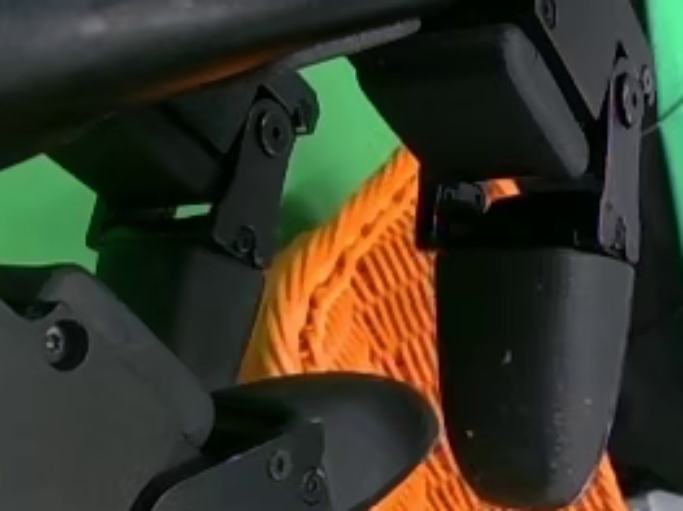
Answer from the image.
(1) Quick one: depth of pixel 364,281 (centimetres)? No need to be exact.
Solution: 43
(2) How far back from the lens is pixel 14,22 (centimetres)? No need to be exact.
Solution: 6
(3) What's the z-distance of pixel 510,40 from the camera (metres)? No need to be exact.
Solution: 0.11
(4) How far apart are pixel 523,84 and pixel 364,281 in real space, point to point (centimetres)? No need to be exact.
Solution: 33
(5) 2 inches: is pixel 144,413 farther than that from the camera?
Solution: yes
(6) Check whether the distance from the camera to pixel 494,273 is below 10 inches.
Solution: yes
